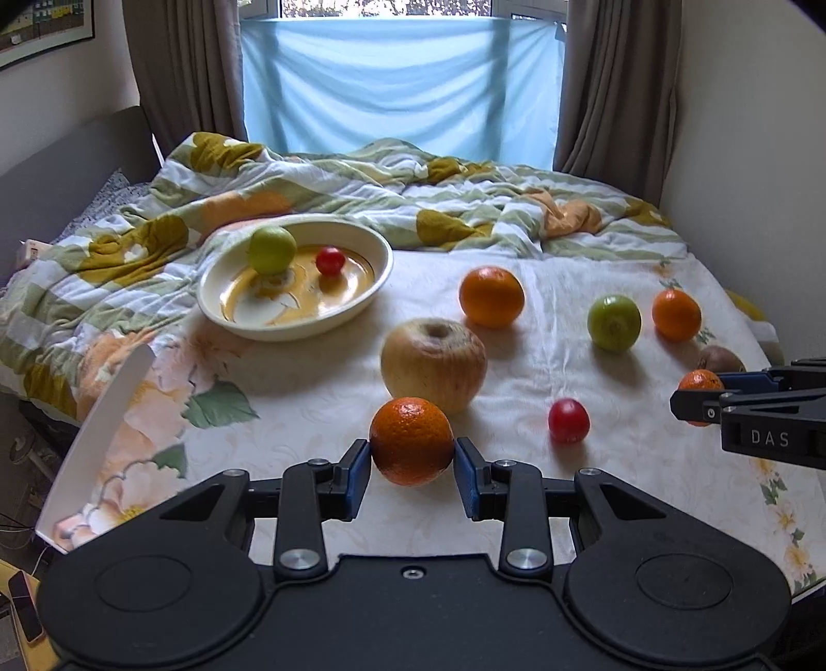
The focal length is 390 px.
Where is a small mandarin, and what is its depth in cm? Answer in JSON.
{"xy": [411, 441], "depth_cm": 13.5}
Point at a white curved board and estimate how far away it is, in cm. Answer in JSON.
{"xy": [99, 434], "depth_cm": 22.0}
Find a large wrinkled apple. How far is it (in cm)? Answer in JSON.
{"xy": [432, 366], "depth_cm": 23.0}
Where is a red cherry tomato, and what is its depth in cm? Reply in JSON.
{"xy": [330, 261], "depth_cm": 36.6}
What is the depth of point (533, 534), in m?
0.069
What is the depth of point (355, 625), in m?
0.047
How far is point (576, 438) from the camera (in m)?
0.243
